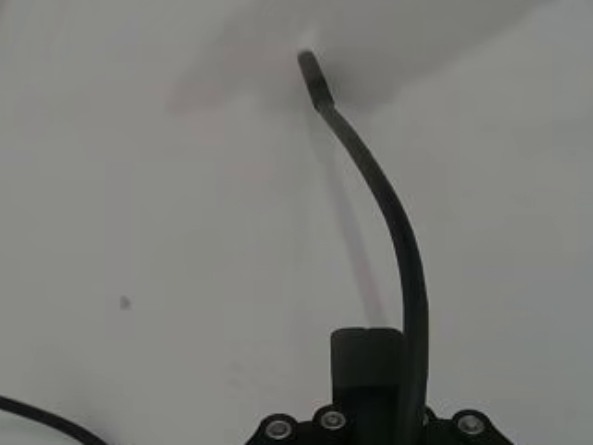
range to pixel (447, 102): 23.7 cm
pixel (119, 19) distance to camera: 35.9 cm
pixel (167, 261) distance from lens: 26.3 cm
